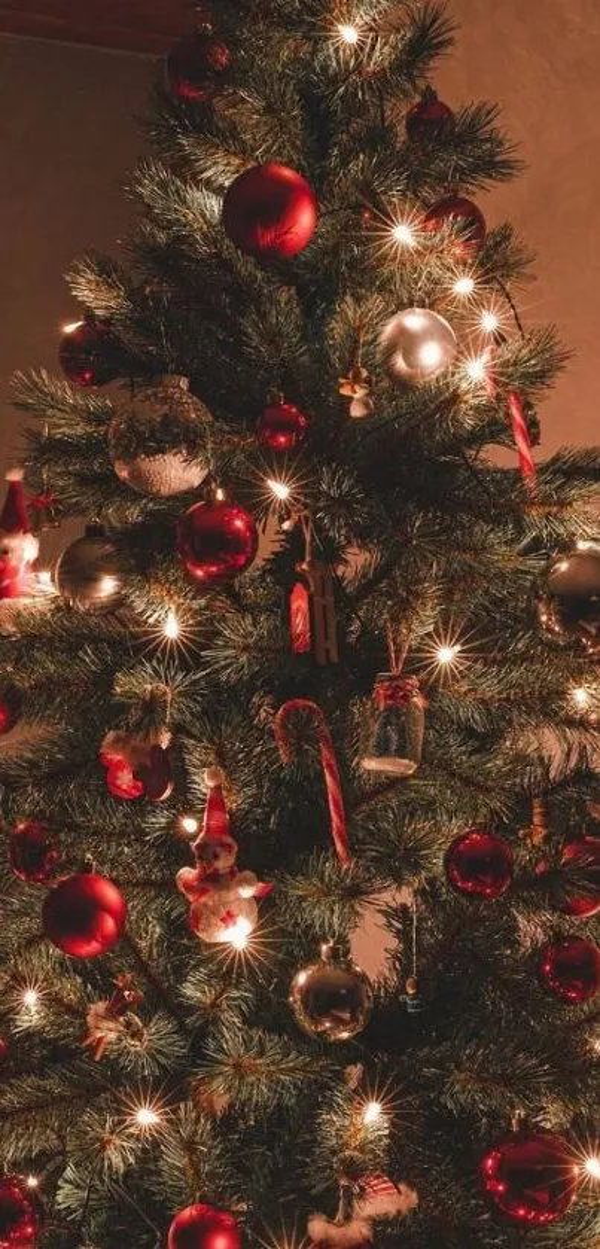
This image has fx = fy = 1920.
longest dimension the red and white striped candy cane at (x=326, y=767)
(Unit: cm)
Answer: 12.9 centimeters end to end.
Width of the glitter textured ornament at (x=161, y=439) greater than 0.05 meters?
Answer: yes
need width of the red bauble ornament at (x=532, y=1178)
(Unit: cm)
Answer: Just about 6.9 centimeters.
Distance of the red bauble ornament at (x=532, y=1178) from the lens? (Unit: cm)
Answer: The depth is 136.7 centimeters.
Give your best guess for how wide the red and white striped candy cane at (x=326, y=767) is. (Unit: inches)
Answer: I'd put it at 1.5 inches.
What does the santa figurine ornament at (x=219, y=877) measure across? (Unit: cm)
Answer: 6.9 centimeters
